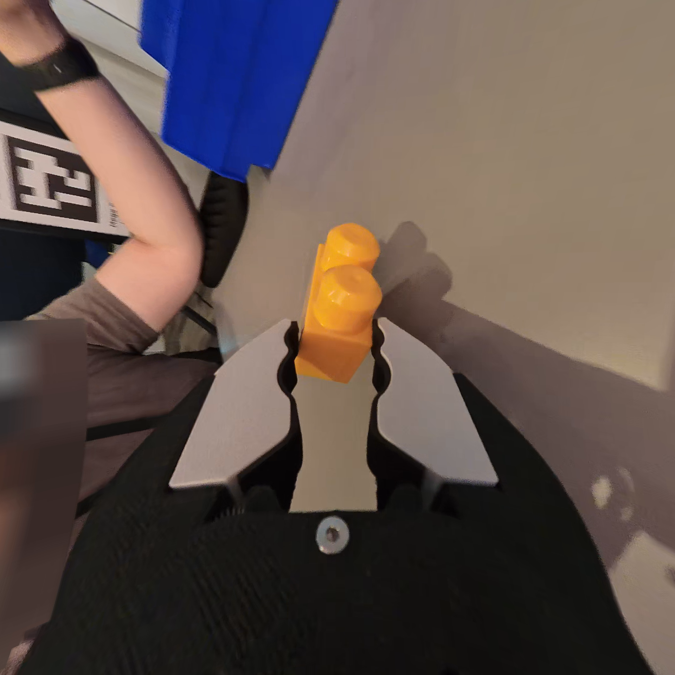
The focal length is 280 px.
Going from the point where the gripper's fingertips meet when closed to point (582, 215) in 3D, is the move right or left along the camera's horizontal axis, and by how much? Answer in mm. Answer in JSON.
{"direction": "right", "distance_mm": 94}

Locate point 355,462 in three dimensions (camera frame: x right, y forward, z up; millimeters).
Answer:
(13, 205, -91)

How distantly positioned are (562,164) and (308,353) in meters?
0.129

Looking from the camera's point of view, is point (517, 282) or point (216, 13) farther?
point (216, 13)

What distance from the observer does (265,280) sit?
12.14 inches

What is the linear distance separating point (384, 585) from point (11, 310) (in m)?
1.868

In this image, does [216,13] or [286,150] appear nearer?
[216,13]

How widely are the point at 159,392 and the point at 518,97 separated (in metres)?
0.475

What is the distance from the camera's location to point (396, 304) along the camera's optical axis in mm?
175

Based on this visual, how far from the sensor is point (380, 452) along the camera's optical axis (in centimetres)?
7.2

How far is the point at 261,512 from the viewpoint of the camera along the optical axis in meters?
0.057

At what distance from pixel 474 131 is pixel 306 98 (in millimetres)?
176

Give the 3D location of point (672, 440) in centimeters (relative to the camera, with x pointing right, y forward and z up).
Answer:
(10.8, 9.1, -3.3)

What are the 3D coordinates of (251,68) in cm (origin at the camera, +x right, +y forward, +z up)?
(-6.6, 21.7, 20.6)

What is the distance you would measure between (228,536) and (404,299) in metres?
0.146

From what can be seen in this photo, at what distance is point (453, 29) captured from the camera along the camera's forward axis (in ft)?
0.471

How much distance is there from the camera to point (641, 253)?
96 mm

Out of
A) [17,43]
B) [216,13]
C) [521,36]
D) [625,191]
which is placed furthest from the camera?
[17,43]

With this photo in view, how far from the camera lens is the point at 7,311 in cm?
122.5

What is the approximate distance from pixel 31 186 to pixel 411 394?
98.7 cm

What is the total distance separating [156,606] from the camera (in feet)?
0.138

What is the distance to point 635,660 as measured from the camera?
40 millimetres

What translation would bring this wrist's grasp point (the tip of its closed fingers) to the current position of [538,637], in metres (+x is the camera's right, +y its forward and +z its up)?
(0.030, -0.106, -0.049)

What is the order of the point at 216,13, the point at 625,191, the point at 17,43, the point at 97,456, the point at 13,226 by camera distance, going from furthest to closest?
the point at 13,226
the point at 97,456
the point at 17,43
the point at 216,13
the point at 625,191

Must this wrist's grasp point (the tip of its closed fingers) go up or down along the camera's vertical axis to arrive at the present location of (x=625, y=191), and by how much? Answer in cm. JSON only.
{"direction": "up", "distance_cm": 4.4}

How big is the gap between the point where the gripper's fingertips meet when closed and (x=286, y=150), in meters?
0.218

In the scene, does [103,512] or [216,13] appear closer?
[103,512]
